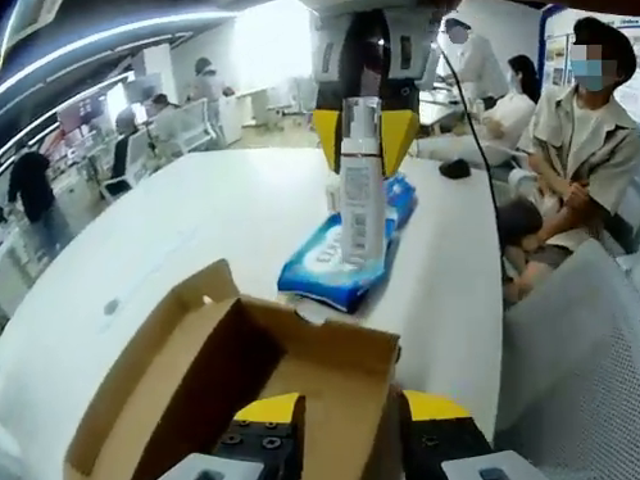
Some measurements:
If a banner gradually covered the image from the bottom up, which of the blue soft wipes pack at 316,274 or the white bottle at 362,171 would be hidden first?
the blue soft wipes pack
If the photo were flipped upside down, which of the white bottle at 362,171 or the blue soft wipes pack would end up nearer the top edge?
the blue soft wipes pack
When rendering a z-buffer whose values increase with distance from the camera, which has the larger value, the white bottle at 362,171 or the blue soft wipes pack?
the blue soft wipes pack
